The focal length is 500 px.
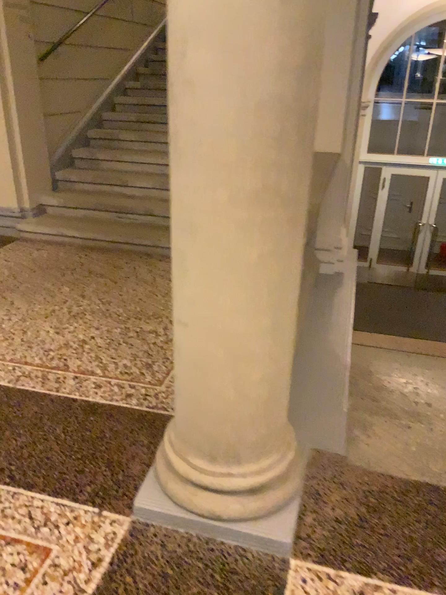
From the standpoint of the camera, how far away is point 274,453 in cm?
157

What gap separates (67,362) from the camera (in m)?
2.55

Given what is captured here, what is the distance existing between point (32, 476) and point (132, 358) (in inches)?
34.1

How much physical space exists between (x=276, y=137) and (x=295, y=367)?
1.58 m

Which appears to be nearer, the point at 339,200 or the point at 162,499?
the point at 162,499

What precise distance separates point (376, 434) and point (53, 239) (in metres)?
3.19

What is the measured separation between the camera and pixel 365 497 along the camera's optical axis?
1769mm

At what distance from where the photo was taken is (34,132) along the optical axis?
4.23 metres

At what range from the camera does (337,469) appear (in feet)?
6.20

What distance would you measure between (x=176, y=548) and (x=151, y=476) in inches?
10.6

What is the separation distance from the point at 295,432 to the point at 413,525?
55cm

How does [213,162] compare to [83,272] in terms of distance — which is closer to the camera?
[213,162]

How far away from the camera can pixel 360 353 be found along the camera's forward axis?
468cm

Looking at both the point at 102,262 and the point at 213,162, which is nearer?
the point at 213,162

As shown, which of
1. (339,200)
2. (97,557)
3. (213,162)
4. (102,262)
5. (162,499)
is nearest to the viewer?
(213,162)

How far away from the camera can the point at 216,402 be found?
4.81 ft

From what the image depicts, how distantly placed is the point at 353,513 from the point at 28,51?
162 inches

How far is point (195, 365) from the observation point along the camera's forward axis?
1452 mm

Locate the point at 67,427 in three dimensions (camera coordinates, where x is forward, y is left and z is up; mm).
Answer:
(2072, 646, -571)

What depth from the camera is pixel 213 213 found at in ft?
4.12

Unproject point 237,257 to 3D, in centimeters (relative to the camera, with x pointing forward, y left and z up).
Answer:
(128, -4, 8)

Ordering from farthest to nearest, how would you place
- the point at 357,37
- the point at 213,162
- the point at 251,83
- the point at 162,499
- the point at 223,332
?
the point at 357,37, the point at 162,499, the point at 223,332, the point at 213,162, the point at 251,83

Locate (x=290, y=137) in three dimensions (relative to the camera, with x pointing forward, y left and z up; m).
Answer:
(1.17, -0.16, 0.36)
